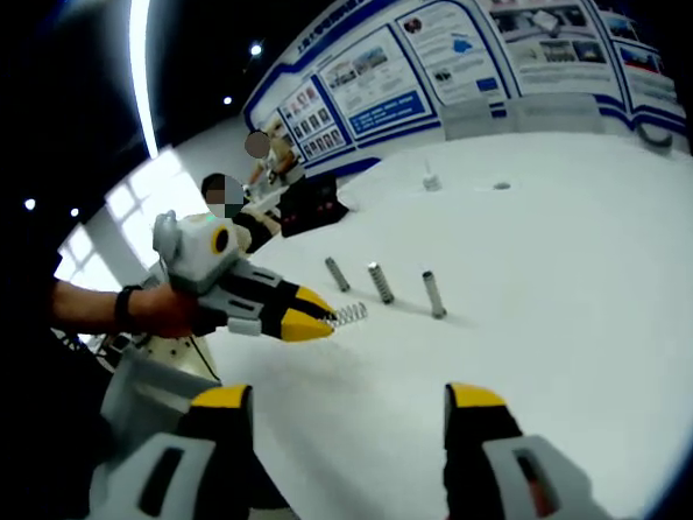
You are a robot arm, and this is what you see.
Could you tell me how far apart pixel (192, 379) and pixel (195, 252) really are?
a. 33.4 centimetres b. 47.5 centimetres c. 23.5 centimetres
c

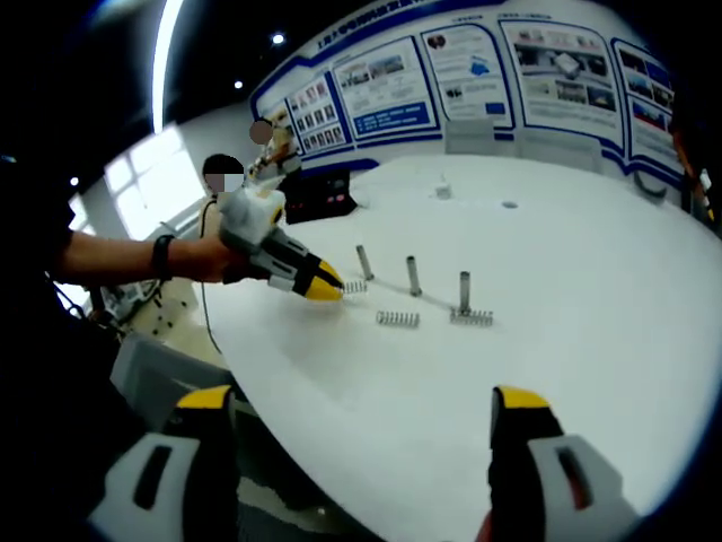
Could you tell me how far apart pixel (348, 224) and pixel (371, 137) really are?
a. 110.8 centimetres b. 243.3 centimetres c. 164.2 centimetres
b

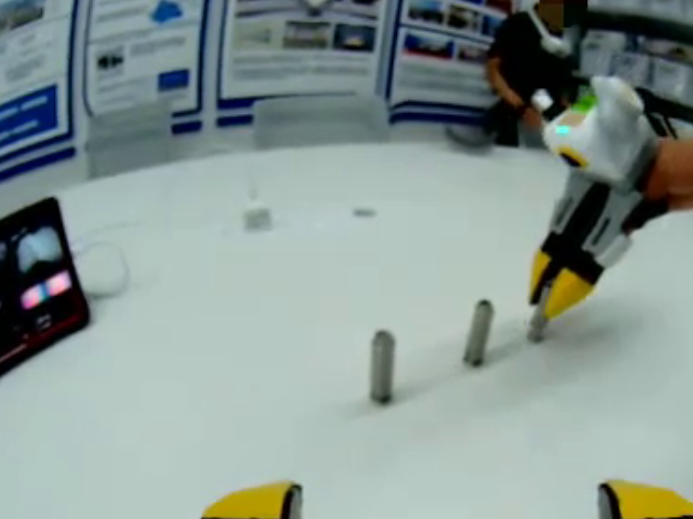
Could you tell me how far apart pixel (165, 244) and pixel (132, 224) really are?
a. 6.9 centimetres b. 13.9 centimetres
b

